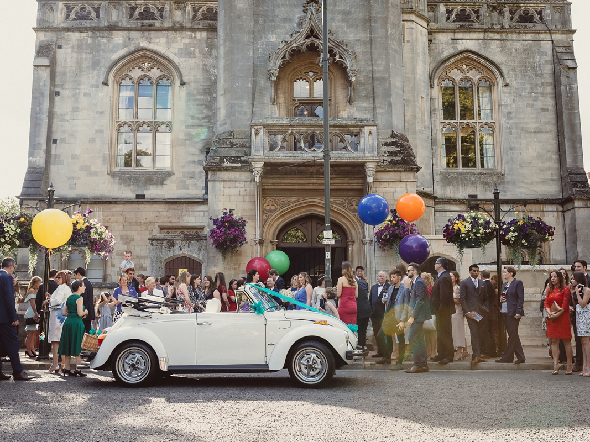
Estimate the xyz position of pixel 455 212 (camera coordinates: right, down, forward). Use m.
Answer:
(6.33, -0.34, 23.30)

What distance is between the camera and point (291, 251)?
1959 centimetres

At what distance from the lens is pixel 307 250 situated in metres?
19.5

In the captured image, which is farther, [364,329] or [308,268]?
[308,268]

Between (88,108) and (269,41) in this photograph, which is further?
(88,108)

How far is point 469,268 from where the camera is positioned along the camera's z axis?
1192 centimetres

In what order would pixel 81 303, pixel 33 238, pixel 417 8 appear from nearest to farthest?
pixel 81 303
pixel 33 238
pixel 417 8

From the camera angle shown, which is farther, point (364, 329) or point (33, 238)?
point (33, 238)

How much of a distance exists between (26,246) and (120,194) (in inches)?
294

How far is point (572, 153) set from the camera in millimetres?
23708

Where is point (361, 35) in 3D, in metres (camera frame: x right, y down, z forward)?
(2.21, -6.20, 19.69)

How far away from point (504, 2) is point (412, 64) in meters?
5.71

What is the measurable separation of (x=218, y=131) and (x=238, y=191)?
2.46 meters

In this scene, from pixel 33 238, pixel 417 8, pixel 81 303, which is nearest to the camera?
pixel 81 303

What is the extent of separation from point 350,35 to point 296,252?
24.5 ft

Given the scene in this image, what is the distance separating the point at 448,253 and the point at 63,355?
11304 mm

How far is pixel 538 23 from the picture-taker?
24.7 meters

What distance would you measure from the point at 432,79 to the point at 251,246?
11509 mm

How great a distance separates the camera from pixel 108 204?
73.7 feet

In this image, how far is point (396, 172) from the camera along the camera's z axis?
18.5 m

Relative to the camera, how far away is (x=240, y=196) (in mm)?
18421

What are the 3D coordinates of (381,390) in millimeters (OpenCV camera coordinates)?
(1219, 2396, 8344)

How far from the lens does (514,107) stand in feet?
80.3
